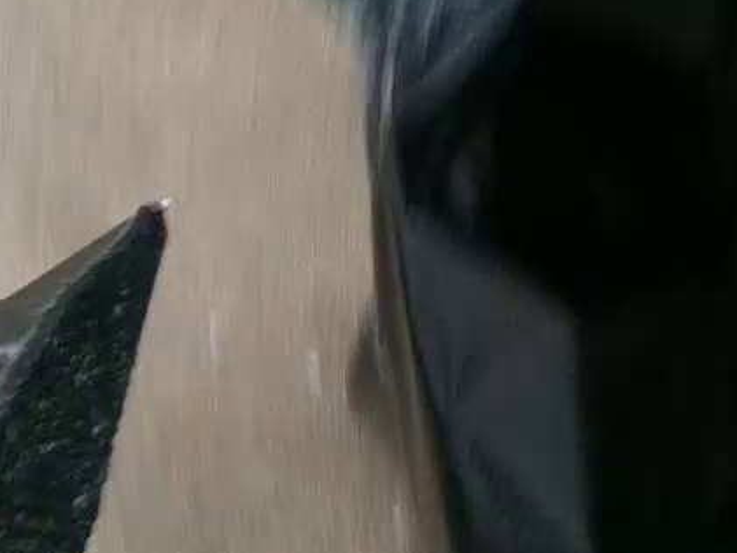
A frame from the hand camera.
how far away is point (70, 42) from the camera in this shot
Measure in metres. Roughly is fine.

0.44 metres.

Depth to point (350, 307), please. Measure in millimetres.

410 millimetres.

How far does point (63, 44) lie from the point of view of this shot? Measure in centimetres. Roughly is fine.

44 centimetres.

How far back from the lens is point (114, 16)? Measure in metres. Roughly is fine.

0.45 metres.

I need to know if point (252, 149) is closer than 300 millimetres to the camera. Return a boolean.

False

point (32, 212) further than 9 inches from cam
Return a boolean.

True

